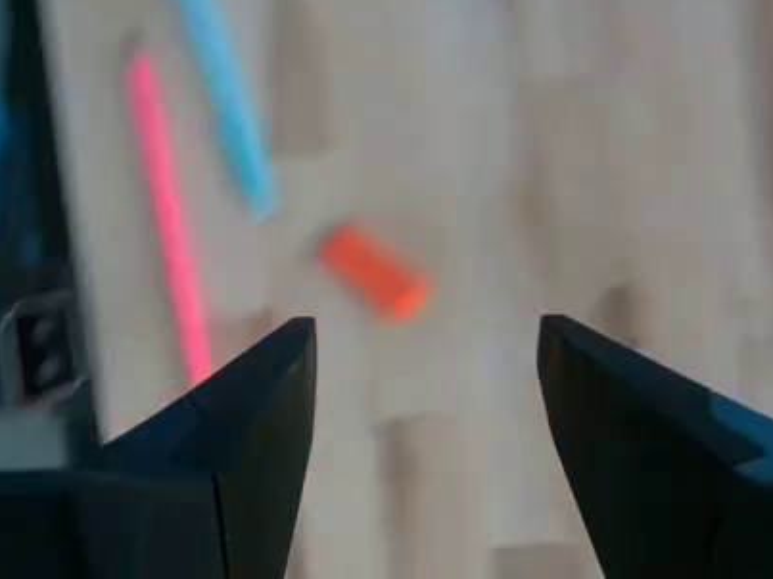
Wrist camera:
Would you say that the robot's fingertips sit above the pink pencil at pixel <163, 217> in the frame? no
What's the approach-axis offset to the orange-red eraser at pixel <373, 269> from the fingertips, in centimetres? 16.3 centimetres
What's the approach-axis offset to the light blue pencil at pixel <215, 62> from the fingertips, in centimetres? 20.5 centimetres
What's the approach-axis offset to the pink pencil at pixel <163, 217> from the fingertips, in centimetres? 18.3 centimetres
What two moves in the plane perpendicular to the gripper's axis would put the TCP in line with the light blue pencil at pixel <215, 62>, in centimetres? 8.7 centimetres left / 3.0 centimetres up
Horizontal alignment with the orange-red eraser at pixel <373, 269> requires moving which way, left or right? left
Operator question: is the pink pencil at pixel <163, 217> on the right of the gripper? no
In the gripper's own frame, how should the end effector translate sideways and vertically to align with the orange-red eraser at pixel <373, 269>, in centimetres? 1.3 centimetres left / 5.8 centimetres down
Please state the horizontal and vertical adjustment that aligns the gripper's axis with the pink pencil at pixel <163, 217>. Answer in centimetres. 11.2 centimetres left / 4.0 centimetres down
